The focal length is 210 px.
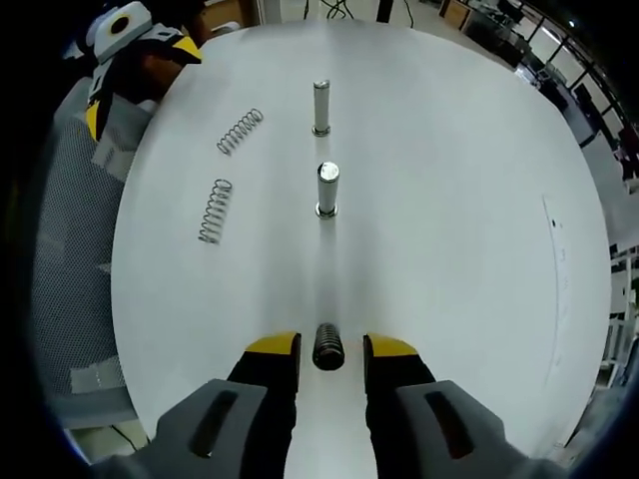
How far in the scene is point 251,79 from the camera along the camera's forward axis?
7.81 inches

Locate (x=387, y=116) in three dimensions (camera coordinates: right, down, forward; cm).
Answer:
(6.3, -13.4, 18.6)

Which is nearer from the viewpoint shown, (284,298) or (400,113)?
(284,298)

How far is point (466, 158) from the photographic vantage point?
181 mm

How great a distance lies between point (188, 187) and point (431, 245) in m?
0.226

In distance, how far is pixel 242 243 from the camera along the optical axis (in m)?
0.156

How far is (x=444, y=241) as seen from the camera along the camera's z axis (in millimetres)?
161

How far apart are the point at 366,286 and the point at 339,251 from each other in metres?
0.033

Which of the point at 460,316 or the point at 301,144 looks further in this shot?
the point at 301,144

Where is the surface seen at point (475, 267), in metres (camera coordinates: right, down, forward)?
(0.134, 0.021, 0.157)

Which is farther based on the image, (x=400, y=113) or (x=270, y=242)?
(x=400, y=113)

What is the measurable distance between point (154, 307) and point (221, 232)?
0.103 metres

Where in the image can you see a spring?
(328, 345)

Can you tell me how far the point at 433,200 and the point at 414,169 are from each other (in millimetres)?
33

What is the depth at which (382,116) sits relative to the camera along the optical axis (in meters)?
0.186

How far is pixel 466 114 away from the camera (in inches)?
7.78

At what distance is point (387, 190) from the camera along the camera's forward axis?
16.8 cm

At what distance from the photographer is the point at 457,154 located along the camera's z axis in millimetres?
181
